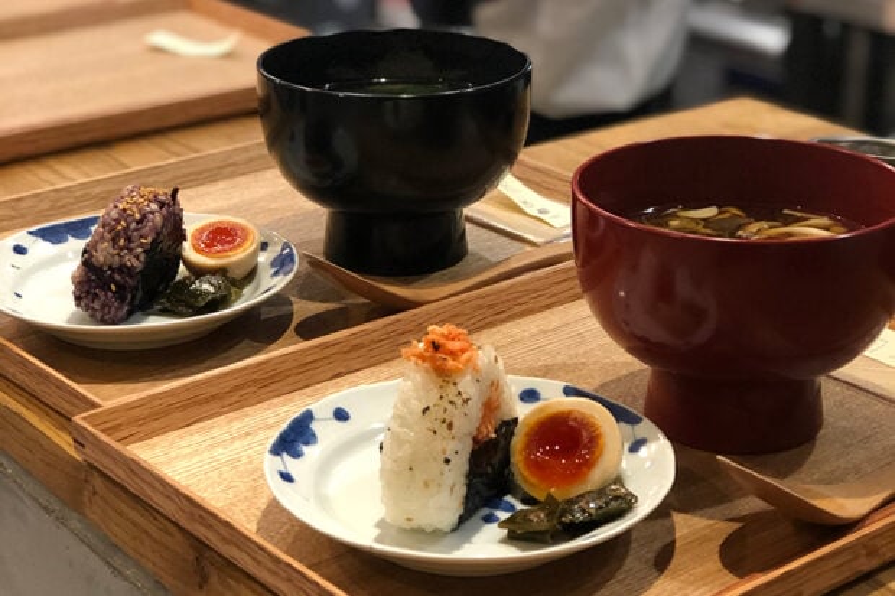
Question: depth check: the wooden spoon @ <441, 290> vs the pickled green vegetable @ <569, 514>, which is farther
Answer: The wooden spoon.

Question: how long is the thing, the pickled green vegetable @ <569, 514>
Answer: ~2.0 in.

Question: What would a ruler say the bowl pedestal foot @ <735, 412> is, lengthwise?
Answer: ~2.7 in.

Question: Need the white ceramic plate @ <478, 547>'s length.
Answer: ~5.9 in.

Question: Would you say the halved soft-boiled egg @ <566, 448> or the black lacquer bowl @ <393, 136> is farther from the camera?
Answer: The black lacquer bowl.

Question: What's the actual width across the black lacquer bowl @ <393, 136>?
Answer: ~4.7 in.

